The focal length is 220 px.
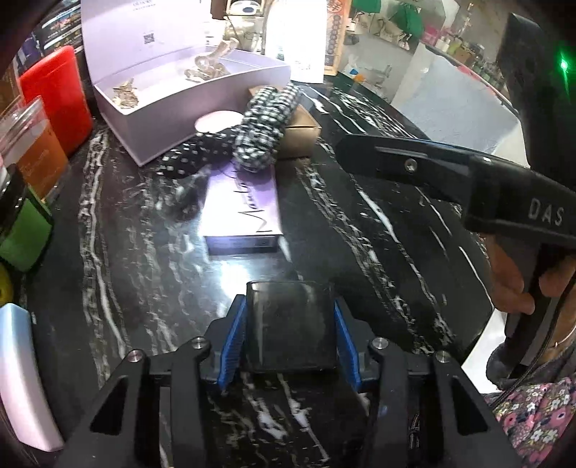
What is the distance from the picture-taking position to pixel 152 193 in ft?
0.523

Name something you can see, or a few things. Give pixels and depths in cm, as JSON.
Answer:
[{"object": "gold box", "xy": [298, 137], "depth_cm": 18.1}, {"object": "purple flat box", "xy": [245, 208], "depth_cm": 14.5}, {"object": "black marble tabletop", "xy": [360, 223], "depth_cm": 17.8}]

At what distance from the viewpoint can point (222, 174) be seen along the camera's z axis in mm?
157

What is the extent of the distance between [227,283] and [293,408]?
3.48 inches

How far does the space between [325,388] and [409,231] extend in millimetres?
153

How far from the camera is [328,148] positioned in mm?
224

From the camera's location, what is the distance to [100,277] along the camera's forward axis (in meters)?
0.118

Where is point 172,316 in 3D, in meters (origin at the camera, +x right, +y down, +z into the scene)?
(-0.071, 0.045, 0.118)

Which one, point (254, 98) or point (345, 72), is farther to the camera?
point (345, 72)

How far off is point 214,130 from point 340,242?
0.489 feet

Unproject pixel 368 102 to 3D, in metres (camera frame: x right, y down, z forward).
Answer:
(0.154, -0.268, 0.336)

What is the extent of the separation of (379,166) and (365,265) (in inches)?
3.68

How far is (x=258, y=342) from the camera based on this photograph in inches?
3.56

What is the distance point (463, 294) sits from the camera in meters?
0.162

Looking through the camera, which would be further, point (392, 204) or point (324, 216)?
point (392, 204)

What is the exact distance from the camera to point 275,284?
3.99 inches

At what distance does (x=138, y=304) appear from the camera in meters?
0.117
